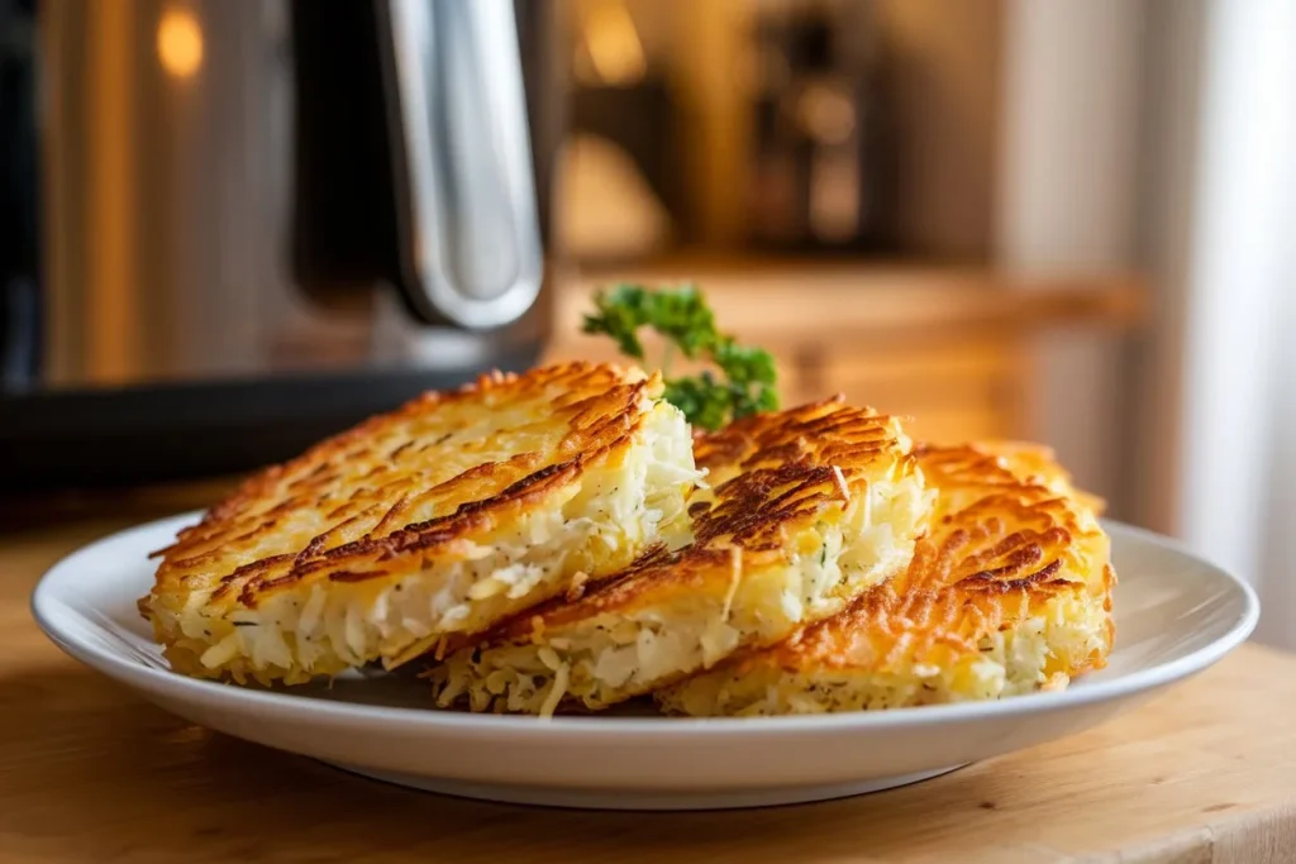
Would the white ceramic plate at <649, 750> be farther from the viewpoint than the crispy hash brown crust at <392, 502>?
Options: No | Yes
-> No
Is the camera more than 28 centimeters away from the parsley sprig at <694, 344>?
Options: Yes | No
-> Yes
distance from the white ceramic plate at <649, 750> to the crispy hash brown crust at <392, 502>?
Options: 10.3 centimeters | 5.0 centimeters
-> 10.3 centimeters
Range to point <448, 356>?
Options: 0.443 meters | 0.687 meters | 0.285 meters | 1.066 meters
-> 0.687 meters
